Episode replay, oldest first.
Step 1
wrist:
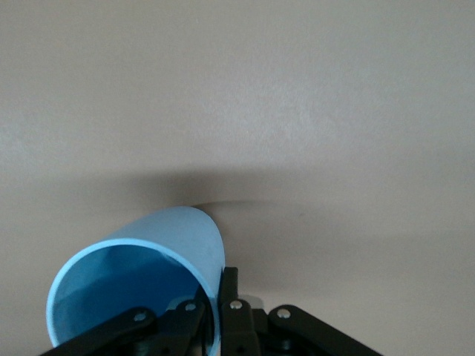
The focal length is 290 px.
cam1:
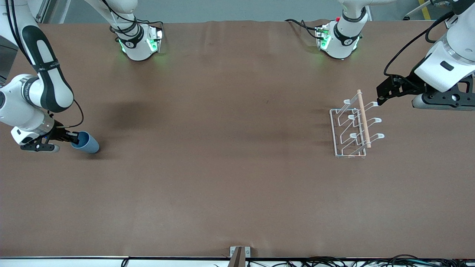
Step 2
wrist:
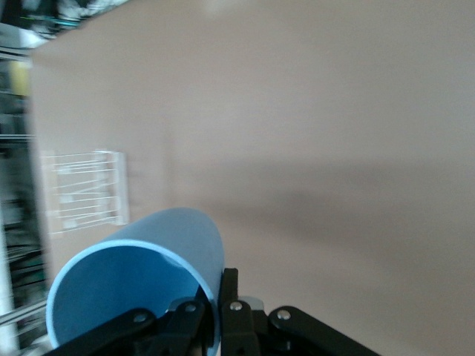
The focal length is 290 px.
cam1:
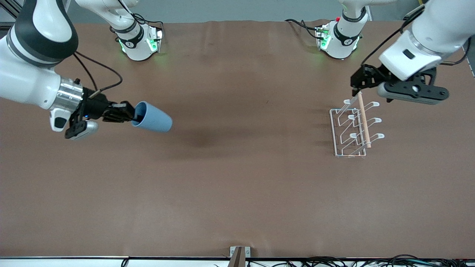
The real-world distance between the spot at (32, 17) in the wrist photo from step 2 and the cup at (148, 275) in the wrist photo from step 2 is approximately 132.1 centimetres.
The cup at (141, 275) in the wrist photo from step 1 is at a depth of 19.1 centimetres.
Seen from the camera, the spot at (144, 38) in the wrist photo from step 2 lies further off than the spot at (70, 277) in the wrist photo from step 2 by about 61.3 centimetres.
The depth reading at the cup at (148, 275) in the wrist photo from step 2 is 19.6 centimetres.
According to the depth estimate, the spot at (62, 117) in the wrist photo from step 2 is 110.8 centimetres from the camera.
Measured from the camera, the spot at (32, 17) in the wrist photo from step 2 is 107.6 centimetres away.
